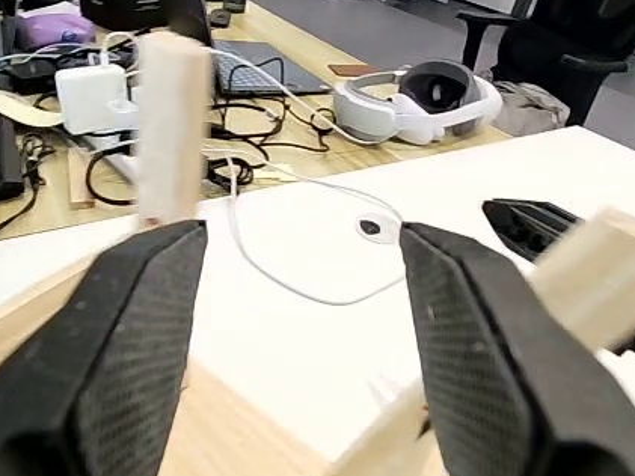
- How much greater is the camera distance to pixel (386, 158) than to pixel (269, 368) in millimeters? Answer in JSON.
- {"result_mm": 335}
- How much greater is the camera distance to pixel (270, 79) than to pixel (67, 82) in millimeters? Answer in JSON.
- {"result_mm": 285}
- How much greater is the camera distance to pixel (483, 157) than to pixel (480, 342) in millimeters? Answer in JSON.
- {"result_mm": 671}
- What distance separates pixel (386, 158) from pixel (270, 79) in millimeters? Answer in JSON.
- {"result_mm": 293}
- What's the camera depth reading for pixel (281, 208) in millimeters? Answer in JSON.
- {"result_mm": 524}
